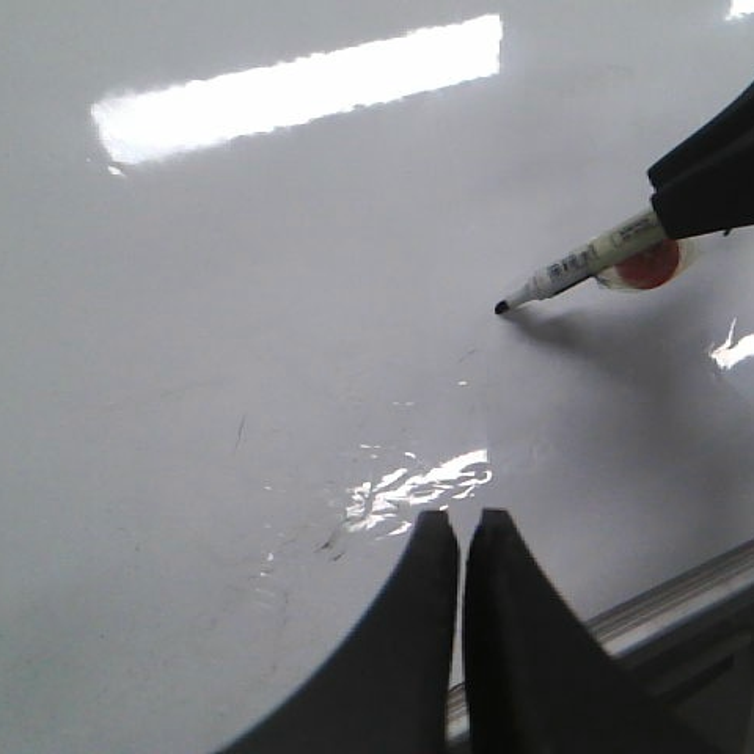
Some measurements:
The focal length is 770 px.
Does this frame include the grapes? nope
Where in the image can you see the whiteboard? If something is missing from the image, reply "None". column 195, row 393
